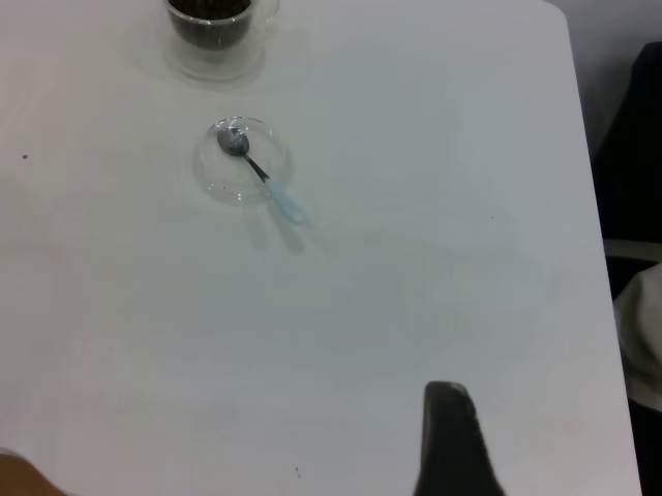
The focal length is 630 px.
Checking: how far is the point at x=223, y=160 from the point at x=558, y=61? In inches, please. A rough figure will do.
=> approximately 15 in
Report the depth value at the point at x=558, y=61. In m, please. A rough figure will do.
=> approximately 0.68 m
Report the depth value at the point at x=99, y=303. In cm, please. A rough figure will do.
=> approximately 48 cm
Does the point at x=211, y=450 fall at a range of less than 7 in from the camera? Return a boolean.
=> false
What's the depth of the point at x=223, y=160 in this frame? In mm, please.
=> approximately 563 mm
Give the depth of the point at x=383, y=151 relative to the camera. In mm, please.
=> approximately 590 mm
